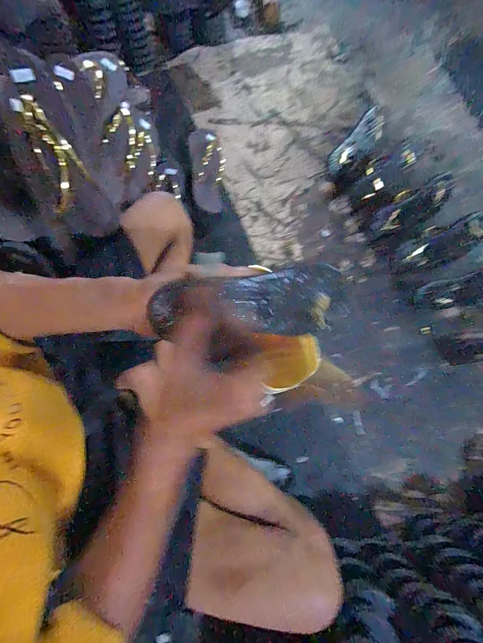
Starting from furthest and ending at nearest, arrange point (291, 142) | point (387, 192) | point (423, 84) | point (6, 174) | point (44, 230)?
point (423, 84), point (291, 142), point (387, 192), point (44, 230), point (6, 174)

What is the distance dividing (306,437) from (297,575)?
207mm

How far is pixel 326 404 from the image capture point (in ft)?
1.768

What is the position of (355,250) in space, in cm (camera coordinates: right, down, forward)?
(26.3, -16.4, 63.1)

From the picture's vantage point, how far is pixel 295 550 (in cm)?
34.4

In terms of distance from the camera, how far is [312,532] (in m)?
0.355

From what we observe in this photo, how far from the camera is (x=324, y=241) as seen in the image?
63.5cm

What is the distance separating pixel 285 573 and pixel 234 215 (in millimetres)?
652

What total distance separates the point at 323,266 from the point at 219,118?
1.612 ft

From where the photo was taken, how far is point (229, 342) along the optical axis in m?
0.437

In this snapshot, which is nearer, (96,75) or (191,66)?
(96,75)

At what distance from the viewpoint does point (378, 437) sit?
527 mm

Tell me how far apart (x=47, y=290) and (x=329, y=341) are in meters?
0.493

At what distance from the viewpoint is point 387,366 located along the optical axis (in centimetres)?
55.6

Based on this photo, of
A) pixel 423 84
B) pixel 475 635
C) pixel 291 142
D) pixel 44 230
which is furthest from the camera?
pixel 423 84

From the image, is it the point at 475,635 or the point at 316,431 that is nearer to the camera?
the point at 475,635

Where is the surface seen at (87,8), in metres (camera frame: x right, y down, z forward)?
(-0.371, -0.753, 0.655)

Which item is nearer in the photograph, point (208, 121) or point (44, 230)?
point (44, 230)

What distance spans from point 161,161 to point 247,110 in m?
0.306

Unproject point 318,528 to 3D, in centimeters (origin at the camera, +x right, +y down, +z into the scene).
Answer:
(10.2, 27.5, 36.2)

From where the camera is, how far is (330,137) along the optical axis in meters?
0.707

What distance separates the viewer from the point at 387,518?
0.457m

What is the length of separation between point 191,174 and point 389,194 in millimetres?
459
